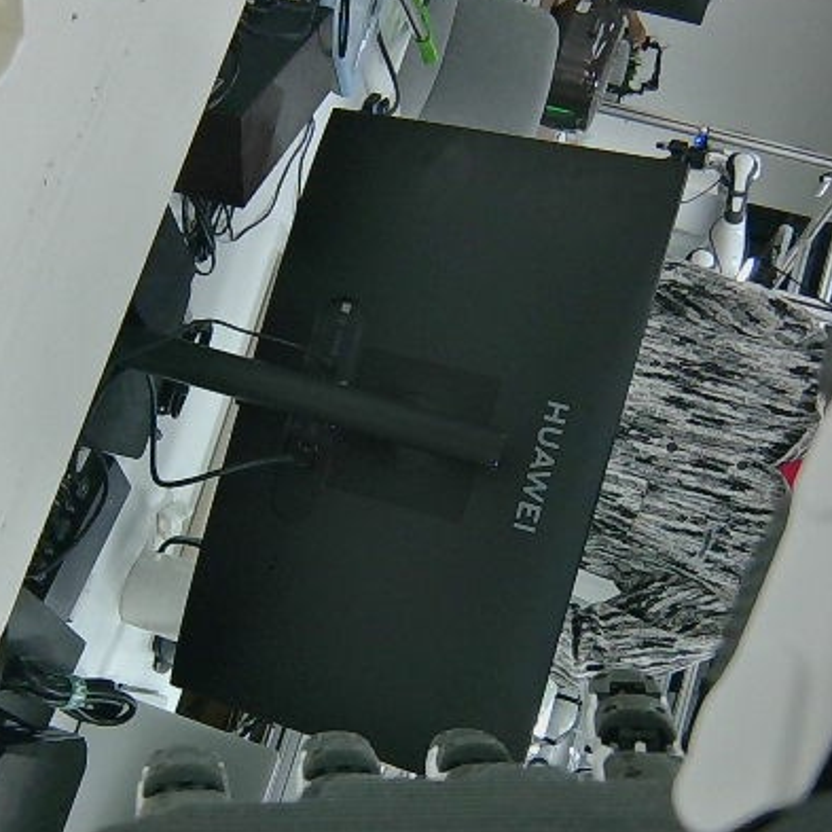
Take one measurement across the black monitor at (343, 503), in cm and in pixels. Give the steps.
True size ≈ 52.4 cm
Edge pixels: (283, 723), (448, 127)
Size in pixels = sqrt((448 - 283)^2 + (723 - 127)^2) = 618 px
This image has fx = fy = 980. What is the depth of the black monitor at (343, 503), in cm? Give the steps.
Distance from the camera = focal length * true size / size in pixels = 980 * 52.4 / 618 = 83.1 cm
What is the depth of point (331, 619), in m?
0.82
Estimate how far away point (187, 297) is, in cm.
88.4
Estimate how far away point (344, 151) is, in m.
0.86
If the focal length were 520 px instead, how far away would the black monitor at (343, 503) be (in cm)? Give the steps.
Distance from the camera = focal length * true size / size in pixels = 520 * 52.4 / 618 = 44.1 cm
